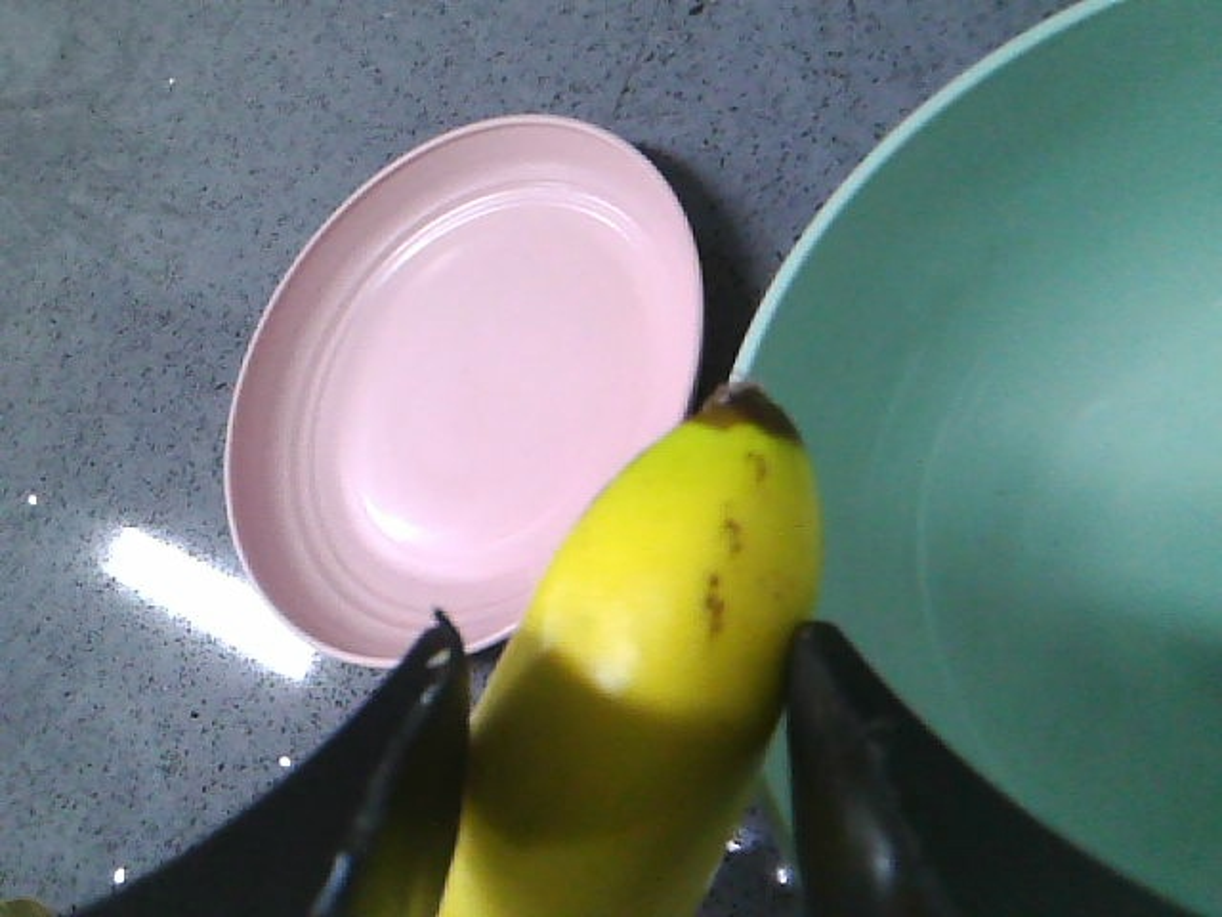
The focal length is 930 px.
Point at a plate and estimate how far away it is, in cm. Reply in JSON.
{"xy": [478, 342], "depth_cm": 34.8}
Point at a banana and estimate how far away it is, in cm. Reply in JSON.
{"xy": [625, 715], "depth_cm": 10.2}
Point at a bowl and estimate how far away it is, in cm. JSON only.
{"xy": [986, 335], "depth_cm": 21.6}
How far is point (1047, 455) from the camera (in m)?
0.223
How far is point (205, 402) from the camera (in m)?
0.420
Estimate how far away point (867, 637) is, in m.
0.197
